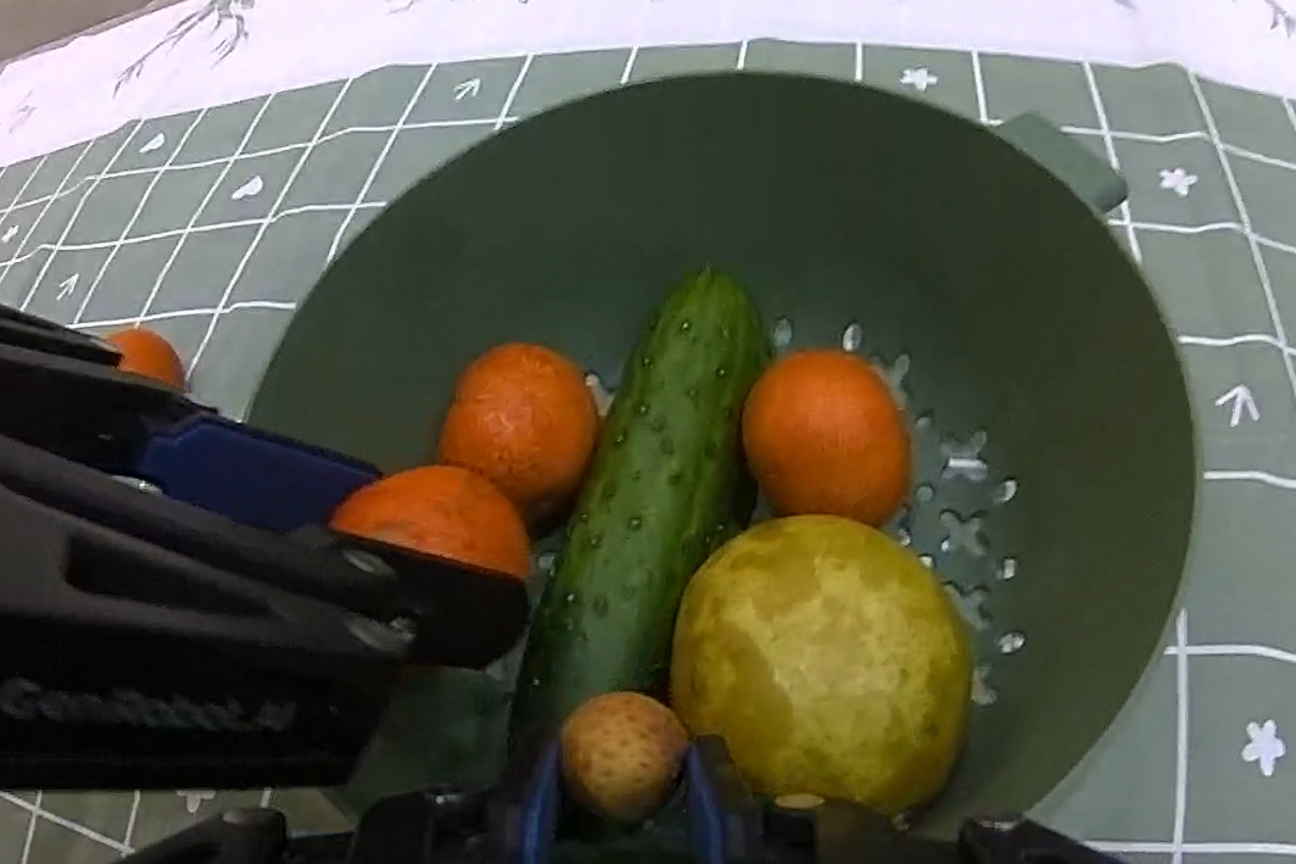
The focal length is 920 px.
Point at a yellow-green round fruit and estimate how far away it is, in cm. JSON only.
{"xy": [819, 645], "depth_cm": 16.2}
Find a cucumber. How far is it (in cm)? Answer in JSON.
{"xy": [663, 496], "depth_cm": 21.2}
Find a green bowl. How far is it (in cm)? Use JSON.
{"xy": [893, 233], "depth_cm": 22.2}
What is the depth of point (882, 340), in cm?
24.7
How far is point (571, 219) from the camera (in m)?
0.236
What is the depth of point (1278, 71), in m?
0.282
